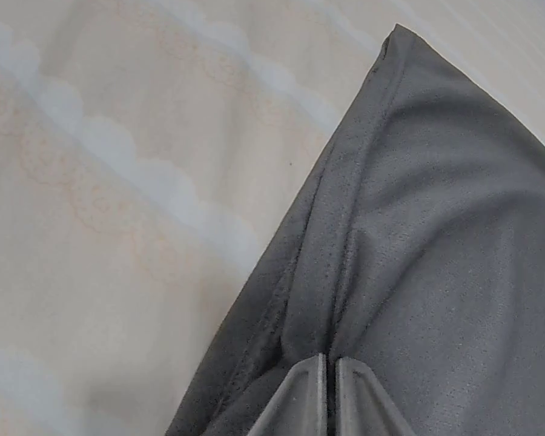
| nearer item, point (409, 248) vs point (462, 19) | point (409, 248) |
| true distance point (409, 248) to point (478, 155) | 9.4 centimeters |
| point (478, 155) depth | 16.7 centimeters |
